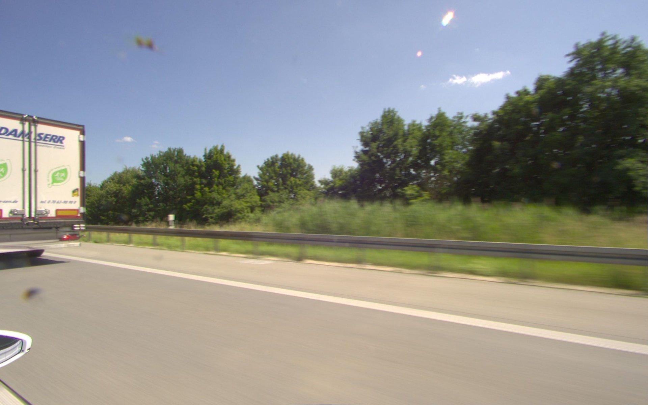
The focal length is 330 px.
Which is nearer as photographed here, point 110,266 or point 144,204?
point 110,266

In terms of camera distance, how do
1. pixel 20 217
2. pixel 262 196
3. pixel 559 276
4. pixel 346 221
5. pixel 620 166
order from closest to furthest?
pixel 559 276
pixel 20 217
pixel 346 221
pixel 620 166
pixel 262 196

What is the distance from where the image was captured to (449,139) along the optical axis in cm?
3440

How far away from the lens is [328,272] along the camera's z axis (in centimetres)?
816

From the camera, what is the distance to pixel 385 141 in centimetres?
3309

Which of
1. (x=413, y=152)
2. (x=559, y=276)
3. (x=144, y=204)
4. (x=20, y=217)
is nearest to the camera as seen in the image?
(x=559, y=276)

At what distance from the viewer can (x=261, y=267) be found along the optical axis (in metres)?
8.94

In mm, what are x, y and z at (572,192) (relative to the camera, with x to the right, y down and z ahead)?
(17697, -1137, 23646)

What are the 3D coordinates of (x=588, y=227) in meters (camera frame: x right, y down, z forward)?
(8.43, 0.59, 10.60)

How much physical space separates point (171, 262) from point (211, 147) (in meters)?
38.4

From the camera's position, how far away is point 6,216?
310 inches

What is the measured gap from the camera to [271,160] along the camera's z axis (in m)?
44.0

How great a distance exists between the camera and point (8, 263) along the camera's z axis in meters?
9.64

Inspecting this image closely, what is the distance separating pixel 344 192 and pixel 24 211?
27.8m

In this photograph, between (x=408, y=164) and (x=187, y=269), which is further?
(x=408, y=164)

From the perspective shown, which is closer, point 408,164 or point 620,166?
point 620,166

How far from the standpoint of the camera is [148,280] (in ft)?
23.3

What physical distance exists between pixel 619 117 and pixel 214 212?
3923 cm

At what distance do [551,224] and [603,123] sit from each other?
22571 millimetres

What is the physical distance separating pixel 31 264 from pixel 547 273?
534 inches

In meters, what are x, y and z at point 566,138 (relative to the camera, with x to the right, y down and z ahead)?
(16.87, -4.68, 23.05)

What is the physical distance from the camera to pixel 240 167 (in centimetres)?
4740

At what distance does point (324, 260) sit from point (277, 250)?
6.93 ft
